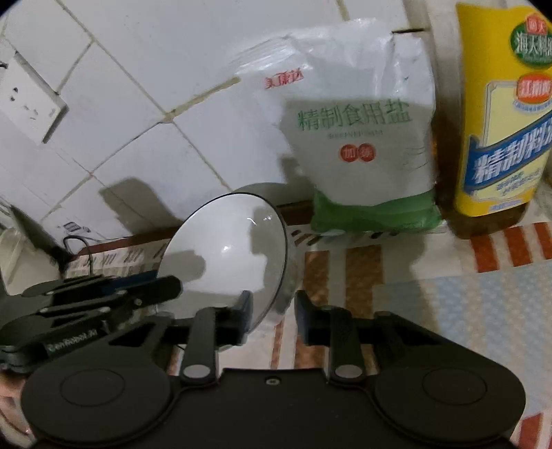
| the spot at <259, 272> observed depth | 0.16 m |
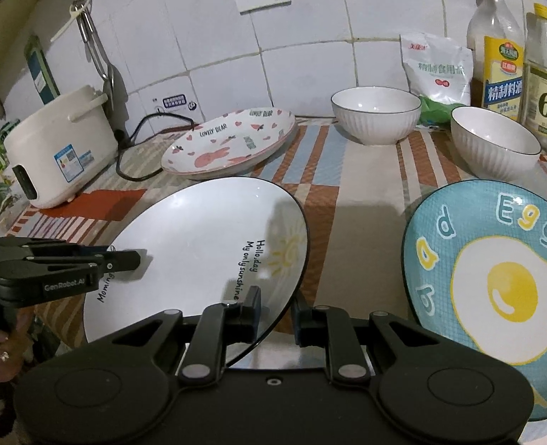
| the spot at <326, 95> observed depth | 0.40 m |
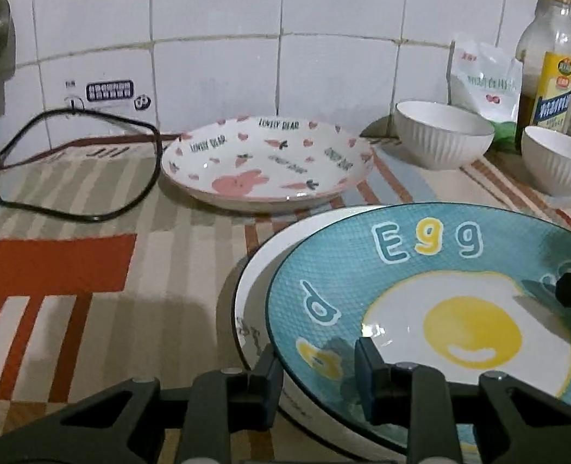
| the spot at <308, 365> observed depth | 0.15 m |
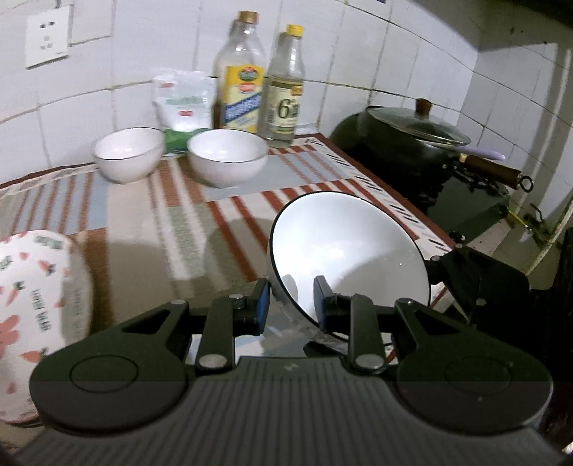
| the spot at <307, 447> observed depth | 0.03 m |
